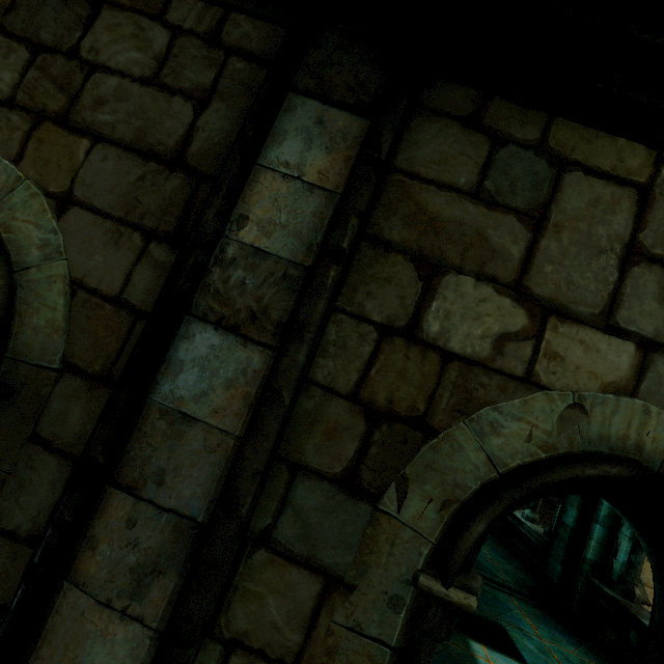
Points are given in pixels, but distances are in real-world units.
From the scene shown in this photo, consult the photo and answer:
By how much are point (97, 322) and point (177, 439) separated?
0.60 metres

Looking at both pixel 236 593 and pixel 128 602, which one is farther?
pixel 236 593

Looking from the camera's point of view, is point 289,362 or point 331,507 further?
point 331,507

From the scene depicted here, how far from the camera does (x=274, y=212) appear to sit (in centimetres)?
115

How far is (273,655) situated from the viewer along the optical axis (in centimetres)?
112

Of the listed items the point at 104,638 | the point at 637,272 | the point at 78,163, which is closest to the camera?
the point at 104,638

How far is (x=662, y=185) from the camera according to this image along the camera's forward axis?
1.26m

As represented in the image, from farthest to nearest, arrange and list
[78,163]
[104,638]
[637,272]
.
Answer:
[78,163]
[637,272]
[104,638]

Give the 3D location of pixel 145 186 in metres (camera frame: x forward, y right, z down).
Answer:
(1.34, -0.75, -0.59)

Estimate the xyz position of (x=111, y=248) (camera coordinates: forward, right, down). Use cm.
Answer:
(132, -87, -33)

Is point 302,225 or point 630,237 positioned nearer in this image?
point 302,225

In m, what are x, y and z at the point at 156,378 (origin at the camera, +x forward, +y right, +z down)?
(1.10, -0.58, 0.15)

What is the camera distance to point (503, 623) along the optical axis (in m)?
5.20

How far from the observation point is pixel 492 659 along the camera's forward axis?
4.28 m

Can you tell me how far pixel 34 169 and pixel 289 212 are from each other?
1.13 meters

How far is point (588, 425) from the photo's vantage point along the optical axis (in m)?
1.16

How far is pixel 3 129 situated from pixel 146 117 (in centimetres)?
61

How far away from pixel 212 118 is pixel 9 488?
161 centimetres

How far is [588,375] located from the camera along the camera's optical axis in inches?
46.8

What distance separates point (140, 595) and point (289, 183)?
4.63 feet

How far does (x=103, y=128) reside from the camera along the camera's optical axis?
1.39 metres

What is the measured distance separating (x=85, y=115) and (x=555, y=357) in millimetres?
2091

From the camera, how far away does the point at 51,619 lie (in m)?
1.02
